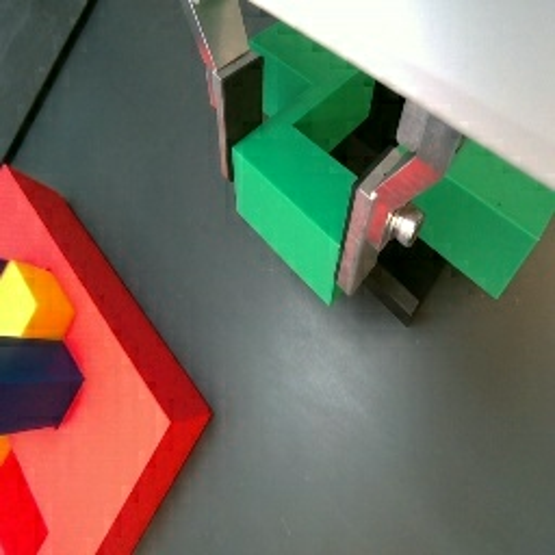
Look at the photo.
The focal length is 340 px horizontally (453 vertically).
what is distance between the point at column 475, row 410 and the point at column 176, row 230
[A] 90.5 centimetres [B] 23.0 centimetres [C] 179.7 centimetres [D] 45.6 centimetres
B

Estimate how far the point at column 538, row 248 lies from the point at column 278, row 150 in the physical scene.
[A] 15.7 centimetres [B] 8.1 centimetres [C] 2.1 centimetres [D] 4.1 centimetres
A

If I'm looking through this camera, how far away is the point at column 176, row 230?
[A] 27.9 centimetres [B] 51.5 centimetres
A

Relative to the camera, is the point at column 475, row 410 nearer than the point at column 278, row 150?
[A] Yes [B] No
B

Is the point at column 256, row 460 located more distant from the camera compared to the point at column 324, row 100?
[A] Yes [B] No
A

